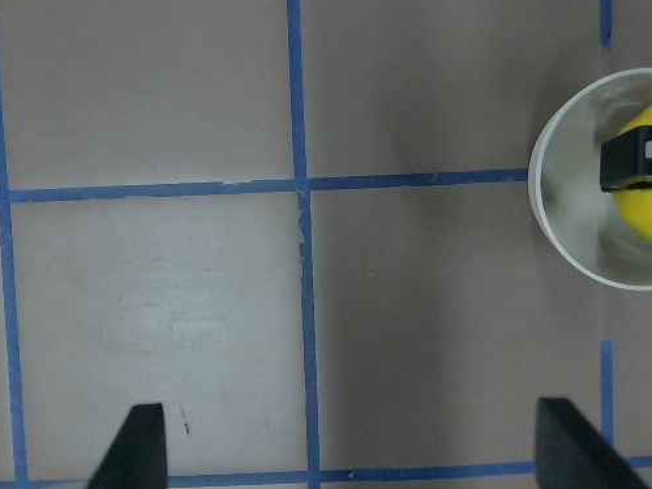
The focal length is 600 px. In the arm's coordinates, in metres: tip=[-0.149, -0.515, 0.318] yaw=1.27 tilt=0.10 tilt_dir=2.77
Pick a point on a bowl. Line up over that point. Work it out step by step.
Bowl: at (578, 217)
Spot straight below the gripper: (316, 262)
Offset right in the picture ~ 0.208 m
Offset up in the picture ~ 0.031 m
Picture right, in the arm's axes = (cos(yaw), sin(yaw)) = (cos(1.27), sin(1.27)) = (0.296, 0.955)
Picture up, in the arm's axes = (-sin(yaw), cos(yaw)) = (-0.955, 0.296)
Move = offset right * picture right + offset up * picture up = 0.208 * (0.296, 0.955) + 0.031 * (-0.955, 0.296) = (0.032, 0.208) m
New position = tip + move = (-0.149, -0.515) + (0.032, 0.208) = (-0.117, -0.307) m
Distance to move = sqrt(0.032**2 + 0.208**2) = 0.210 m
Lined up before the move (within 0.02 m)? 0.210 >= 0.02, so no
